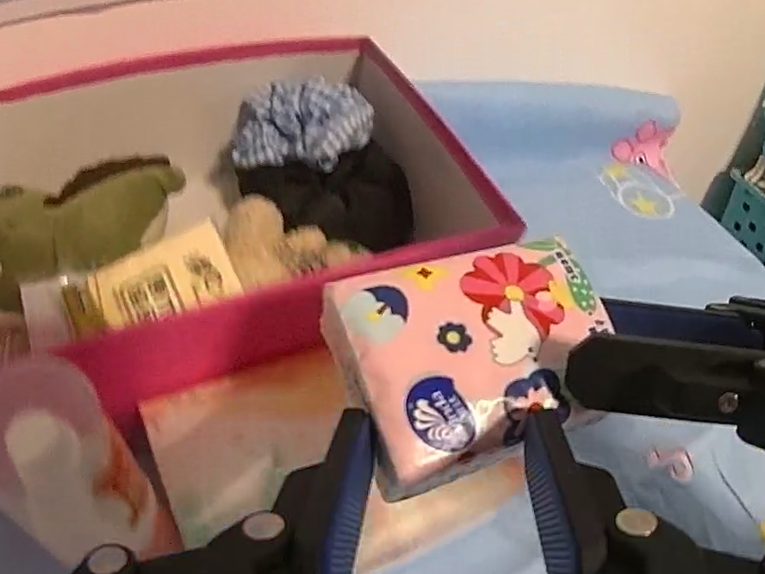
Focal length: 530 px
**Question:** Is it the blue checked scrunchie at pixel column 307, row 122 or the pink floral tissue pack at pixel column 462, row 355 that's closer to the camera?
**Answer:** The pink floral tissue pack.

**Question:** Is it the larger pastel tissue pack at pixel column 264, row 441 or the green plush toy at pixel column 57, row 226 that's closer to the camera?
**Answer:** The larger pastel tissue pack.

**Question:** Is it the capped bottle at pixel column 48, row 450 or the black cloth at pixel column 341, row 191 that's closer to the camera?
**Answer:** The capped bottle.

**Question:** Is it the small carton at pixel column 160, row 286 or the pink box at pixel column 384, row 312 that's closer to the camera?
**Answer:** The pink box.

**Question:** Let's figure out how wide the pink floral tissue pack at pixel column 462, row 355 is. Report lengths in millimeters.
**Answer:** 47 mm.

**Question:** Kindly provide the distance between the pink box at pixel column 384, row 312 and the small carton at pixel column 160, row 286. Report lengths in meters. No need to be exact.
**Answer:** 0.12 m.

